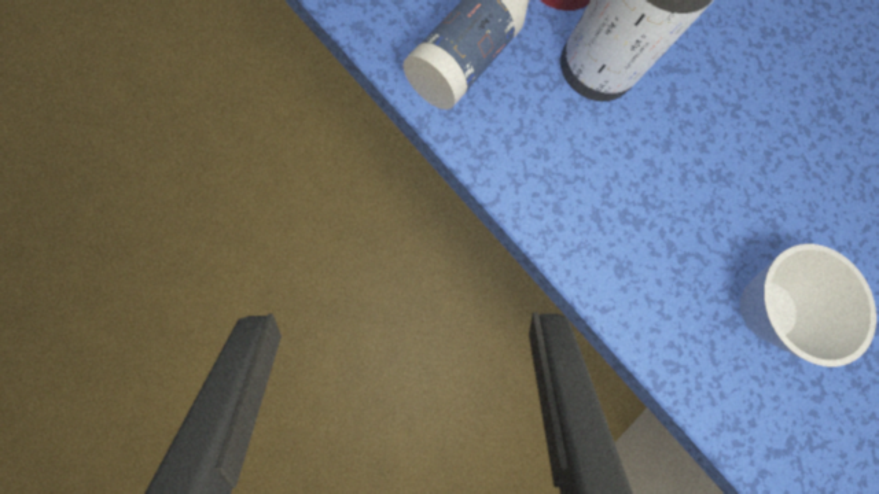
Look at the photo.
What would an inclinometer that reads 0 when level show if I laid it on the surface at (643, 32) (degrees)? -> 90 deg
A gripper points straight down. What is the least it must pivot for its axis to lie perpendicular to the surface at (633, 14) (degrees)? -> 90 deg
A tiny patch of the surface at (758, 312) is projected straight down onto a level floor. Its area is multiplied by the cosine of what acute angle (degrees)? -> 70 deg
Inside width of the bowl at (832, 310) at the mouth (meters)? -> 0.080 meters
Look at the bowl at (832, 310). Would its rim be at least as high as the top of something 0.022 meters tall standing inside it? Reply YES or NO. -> YES
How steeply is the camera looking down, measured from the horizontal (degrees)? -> 75 deg
